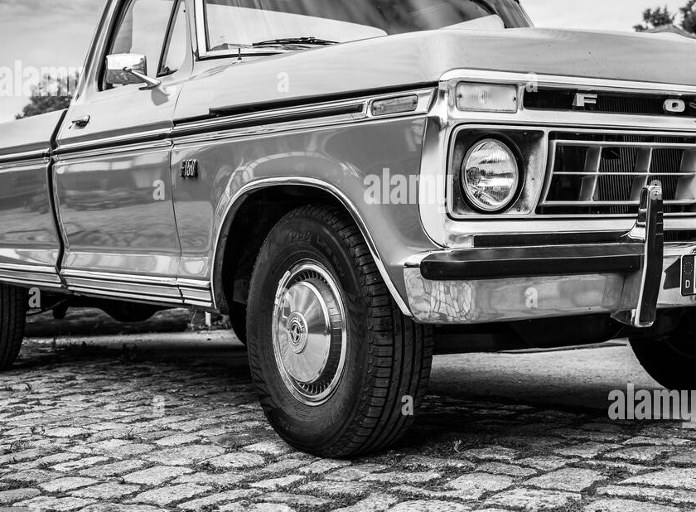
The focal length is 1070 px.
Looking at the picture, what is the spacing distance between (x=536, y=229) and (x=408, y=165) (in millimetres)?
471

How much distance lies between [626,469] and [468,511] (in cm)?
75

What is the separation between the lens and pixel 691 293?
11.8 ft

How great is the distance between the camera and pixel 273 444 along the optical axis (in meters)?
4.18

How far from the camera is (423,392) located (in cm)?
367

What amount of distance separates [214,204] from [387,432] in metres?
1.21

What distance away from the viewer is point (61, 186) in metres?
5.62

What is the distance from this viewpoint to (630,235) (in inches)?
139

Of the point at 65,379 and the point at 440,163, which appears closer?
the point at 440,163

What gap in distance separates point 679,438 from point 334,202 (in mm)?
1601

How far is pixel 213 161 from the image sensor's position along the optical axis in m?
4.27

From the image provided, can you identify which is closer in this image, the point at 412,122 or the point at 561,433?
the point at 412,122

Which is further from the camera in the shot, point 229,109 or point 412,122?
point 229,109

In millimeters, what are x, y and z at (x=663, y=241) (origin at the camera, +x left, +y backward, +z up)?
(-1054, -3512, 48)

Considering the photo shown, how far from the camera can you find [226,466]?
12.6ft

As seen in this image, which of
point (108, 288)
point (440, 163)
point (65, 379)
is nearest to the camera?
point (440, 163)

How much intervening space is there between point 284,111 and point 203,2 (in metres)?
1.23

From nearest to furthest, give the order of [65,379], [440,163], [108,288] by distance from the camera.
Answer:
[440,163]
[108,288]
[65,379]

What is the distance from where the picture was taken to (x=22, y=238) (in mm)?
6101

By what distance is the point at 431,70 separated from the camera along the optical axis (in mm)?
3253

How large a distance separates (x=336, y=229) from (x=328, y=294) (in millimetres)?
250

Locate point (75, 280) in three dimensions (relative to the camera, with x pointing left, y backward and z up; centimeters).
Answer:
(141, -561, -13)

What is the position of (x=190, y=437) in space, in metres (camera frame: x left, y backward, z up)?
(0.64, -4.42, -0.74)
